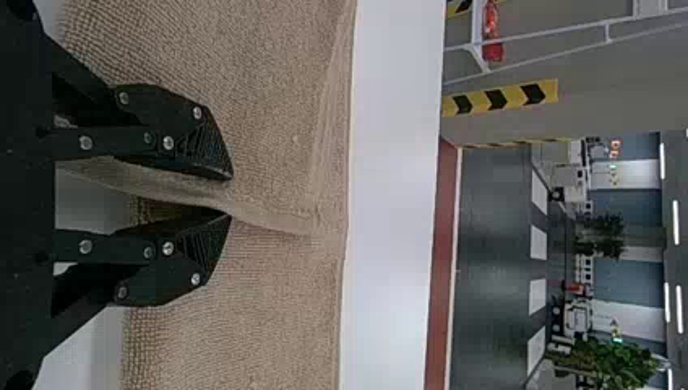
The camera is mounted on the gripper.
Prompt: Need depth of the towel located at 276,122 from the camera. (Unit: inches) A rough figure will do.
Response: 10 inches.

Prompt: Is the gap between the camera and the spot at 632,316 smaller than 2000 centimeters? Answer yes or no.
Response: Yes.

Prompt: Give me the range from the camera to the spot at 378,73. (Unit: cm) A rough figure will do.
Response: 36 centimeters.

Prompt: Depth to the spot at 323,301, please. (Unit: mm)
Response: 285 millimeters.

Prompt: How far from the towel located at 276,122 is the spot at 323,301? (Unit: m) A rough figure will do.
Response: 0.15 meters.

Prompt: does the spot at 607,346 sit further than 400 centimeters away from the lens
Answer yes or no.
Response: Yes.

